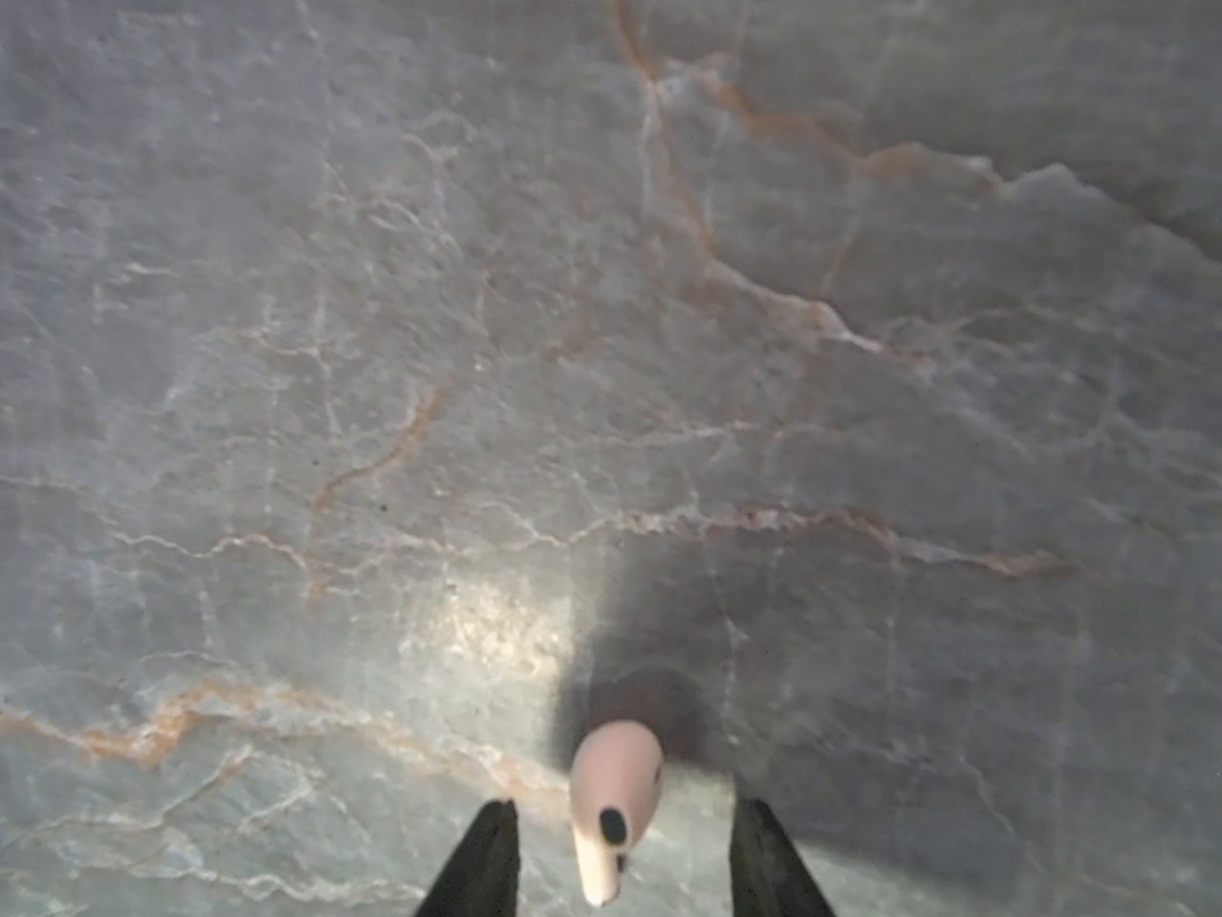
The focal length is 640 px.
How long is the peach earbud at x=615, y=785, measured along its longest visible side? (in inches) -> approx. 1.1 in
Judging by the image, how wide do you think the peach earbud at x=615, y=785 is? (in inches) -> approx. 0.5 in
